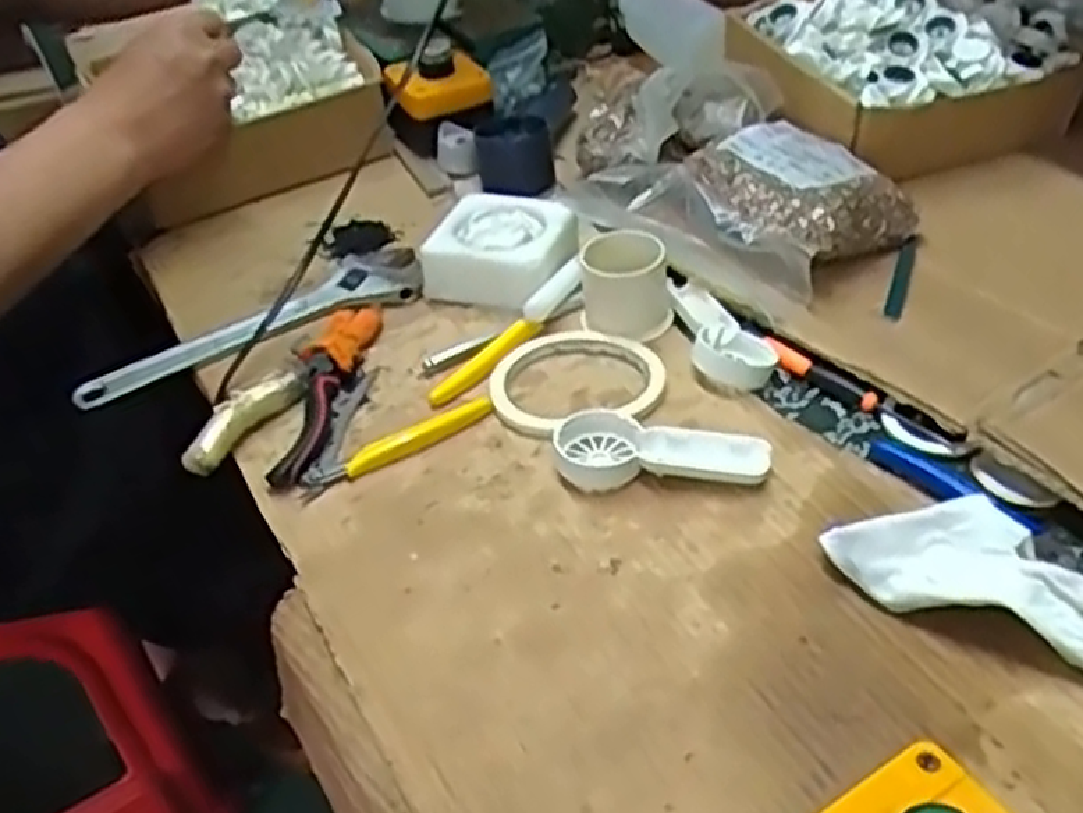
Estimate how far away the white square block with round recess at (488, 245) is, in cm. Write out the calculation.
Edges: (419, 248), (579, 248)
Physical span parallel to the image plane ≈ 10.5 cm
Apparent span = 579 - 419 = 160 px
Focal length ≈ 1060 px
Distance from the camera = focal length × physical span / apparent span = 1060 × 10.5 / 160 = 69.6 cm
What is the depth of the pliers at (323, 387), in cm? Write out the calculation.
Edges: (363, 306), (272, 491)
Physical span parallel to the image plane ≈ 12.2 cm
Apparent span = √((363 - 272)² + (491 - 306)²) = 206 px
Distance from the camera = focal length × physical span / apparent span = 1060 × 12.2 / 206 = 62.8 cm
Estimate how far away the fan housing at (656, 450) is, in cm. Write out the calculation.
Edges: (553, 450), (771, 450)
Physical span parallel to the image plane ≈ 11.6 cm
Apparent span = 771 - 553 = 218 px
Distance from the camera = focal length × physical span / apparent span = 1060 × 11.6 / 218 = 56.4 cm
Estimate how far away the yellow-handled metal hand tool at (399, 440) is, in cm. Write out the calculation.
Edges: (304, 486), (492, 406)
Physical span parallel to the image plane ≈ 11.5 cm
Apparent span = √((492 - 304)² + (486 - 406)²) = 204 px
Distance from the camera = focal length × physical span / apparent span = 1060 × 11.5 / 204 = 59.8 cm
